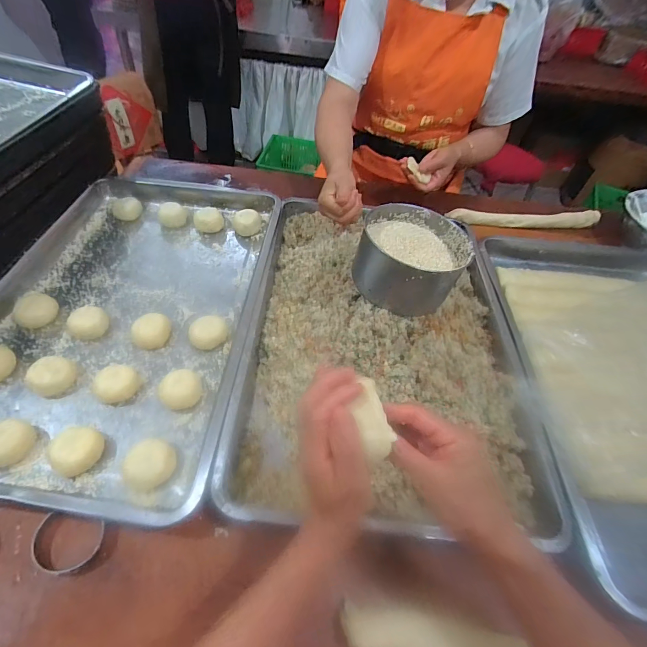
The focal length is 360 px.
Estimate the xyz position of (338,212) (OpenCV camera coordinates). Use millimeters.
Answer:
(24, -184, 594)

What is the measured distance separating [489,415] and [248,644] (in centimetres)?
35.9

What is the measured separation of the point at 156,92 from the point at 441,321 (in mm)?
1862

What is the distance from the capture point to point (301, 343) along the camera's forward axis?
48.7 cm

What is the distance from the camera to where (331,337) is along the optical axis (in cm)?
47.2

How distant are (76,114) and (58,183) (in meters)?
0.138

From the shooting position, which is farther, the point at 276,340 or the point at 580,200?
the point at 580,200

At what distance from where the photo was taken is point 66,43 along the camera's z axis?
1.819 metres

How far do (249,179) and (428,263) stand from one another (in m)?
0.560

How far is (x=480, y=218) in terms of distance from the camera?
0.832m

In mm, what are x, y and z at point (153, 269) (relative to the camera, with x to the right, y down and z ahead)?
(-307, -98, 628)

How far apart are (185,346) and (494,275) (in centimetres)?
54.7

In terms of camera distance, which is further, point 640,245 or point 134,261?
point 640,245

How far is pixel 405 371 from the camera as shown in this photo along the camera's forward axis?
429mm

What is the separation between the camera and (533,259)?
0.784 m

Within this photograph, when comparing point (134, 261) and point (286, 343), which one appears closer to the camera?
point (286, 343)

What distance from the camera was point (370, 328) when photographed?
444 millimetres

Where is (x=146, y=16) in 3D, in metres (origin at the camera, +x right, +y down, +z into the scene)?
(-0.726, -1.255, 1.431)

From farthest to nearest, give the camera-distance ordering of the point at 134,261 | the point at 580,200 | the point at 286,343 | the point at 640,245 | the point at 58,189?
1. the point at 580,200
2. the point at 640,245
3. the point at 58,189
4. the point at 134,261
5. the point at 286,343

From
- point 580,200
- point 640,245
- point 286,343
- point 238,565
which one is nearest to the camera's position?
point 238,565

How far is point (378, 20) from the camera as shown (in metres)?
0.728

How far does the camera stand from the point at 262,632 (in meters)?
0.260

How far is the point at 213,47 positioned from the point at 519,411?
5.951 ft
